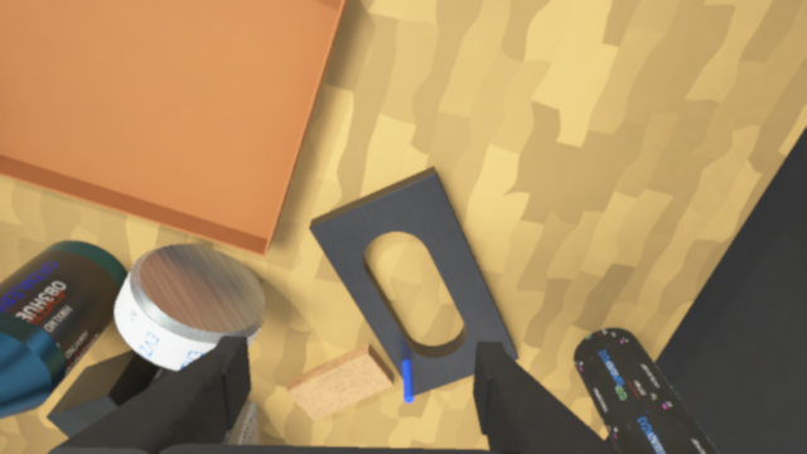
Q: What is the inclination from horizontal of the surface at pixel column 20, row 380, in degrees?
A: 54 deg.
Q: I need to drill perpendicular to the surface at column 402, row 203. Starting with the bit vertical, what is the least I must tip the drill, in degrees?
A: 0 deg.
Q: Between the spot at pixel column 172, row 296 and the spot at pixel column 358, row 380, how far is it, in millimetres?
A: 163 millimetres.
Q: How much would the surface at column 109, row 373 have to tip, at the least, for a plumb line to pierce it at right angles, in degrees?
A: 90 deg.
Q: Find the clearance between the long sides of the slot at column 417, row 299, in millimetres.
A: 46 millimetres.
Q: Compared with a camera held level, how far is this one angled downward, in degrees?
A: 63 deg.
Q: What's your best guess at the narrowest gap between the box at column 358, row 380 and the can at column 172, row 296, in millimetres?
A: 73 millimetres.
